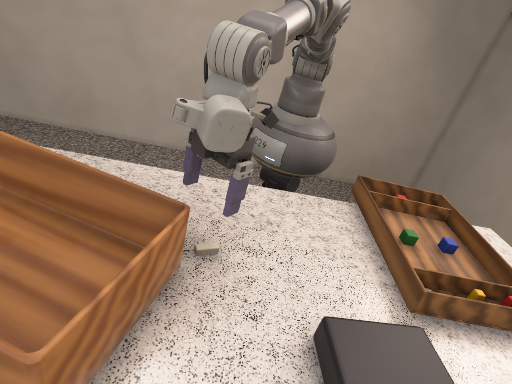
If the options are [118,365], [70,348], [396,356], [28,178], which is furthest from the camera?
[28,178]

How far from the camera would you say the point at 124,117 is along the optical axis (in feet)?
8.58

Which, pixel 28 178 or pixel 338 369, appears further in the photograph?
pixel 28 178

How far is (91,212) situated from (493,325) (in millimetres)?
719

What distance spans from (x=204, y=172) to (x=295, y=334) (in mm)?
2184

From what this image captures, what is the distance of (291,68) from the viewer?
2.50 metres

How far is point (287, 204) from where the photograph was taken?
2.507ft

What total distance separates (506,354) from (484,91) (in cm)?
262.1

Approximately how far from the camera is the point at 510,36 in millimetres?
2350

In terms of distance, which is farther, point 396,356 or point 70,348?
point 396,356

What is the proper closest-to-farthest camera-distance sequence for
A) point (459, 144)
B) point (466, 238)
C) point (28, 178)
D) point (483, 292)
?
1. point (28, 178)
2. point (483, 292)
3. point (466, 238)
4. point (459, 144)

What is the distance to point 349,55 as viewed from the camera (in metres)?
2.47

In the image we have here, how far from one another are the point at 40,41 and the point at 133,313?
2.67 metres

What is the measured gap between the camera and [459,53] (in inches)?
98.95

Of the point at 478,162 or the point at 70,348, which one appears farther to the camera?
the point at 478,162

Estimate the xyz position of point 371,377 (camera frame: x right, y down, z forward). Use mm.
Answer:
(136, 218, 375)

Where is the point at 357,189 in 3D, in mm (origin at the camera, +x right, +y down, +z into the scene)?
(277, -7, 870)

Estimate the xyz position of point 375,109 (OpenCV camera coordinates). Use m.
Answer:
(1.018, -0.703, 2.711)

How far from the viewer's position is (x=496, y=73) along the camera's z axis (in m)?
2.41

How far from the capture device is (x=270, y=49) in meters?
0.43

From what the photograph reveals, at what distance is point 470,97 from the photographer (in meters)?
2.62

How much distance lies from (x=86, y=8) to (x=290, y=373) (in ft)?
8.67

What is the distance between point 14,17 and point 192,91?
1.28 meters
